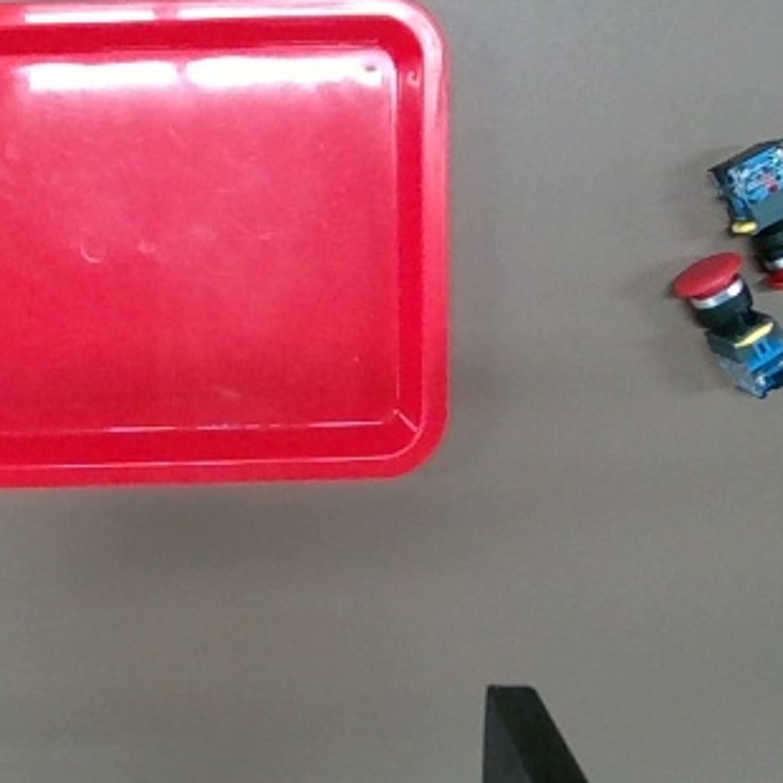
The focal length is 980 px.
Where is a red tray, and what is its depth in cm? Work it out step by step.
Position in the image: (140, 236)
Edges: (132, 1), (145, 483)
Span in the image = √((145 − 132)² + (483 − 1)²) = 482 px
Actual span ≈ 26.0 cm
Distance from the camera = focal length × actual span ÷ span in the image = 980 × 26.0 ÷ 482 = 52.9 cm
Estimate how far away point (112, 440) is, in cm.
56.8
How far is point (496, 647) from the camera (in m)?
0.60
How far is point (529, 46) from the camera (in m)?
0.54
